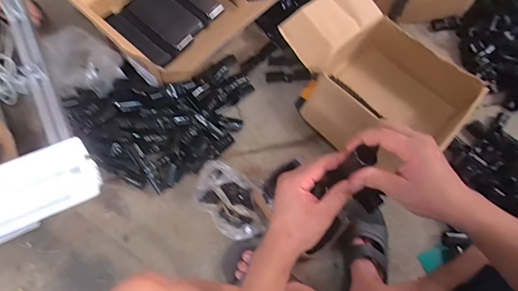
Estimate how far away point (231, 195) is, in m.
0.798
